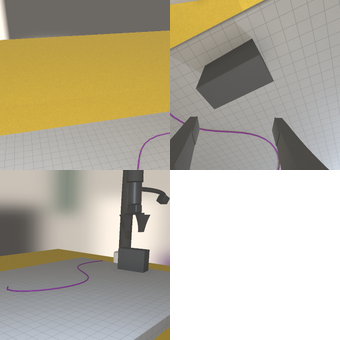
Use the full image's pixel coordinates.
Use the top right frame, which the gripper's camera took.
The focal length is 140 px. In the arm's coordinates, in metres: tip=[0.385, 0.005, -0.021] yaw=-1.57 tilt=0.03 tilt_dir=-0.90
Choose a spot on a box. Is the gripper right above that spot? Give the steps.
Box: pixel (234, 75)
Spot straight below the gripper: (235, 88)
Gap right in the image: about -0.002 m
Gap up in the image: about 0.020 m
Image right, in the arm's axes = (cos(yaw), sin(yaw)) = (cos(-1.57), sin(-1.57)) = (0.001, -1.000)
Image up, in the arm's axes = (-sin(yaw), cos(yaw)) = (1.000, 0.001)
Move = gap right * image right + gap up * image up = -0.002 * (0.001, -1.000) + 0.020 * (1.000, 0.001) = (0.020, 0.002) m
Target = tip + move = (0.385, 0.005) + (0.020, 0.002) = (0.405, 0.007) m
Distance to move = sqrt(0.020^2 + 0.002^2) = 0.02010 m
Lined up (within 0.02 m)? 0.02010 >= 0.02, so no
